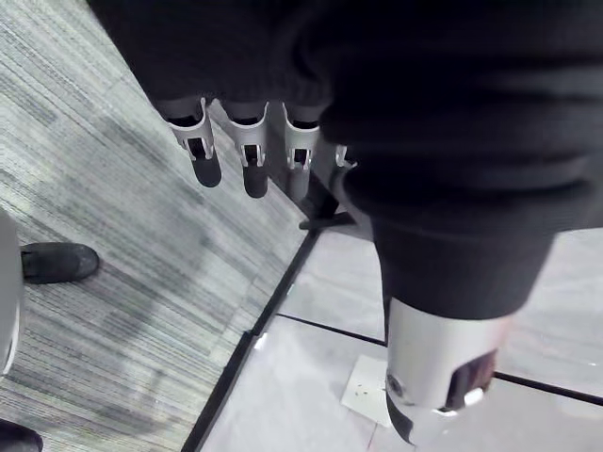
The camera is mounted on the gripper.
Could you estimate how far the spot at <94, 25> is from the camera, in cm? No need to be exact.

55 cm.

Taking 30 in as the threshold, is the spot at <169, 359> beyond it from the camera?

No.

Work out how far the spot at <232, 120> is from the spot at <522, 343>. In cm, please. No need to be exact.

41 cm.

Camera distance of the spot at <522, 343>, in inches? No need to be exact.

14 in.

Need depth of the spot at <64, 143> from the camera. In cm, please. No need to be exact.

52 cm.

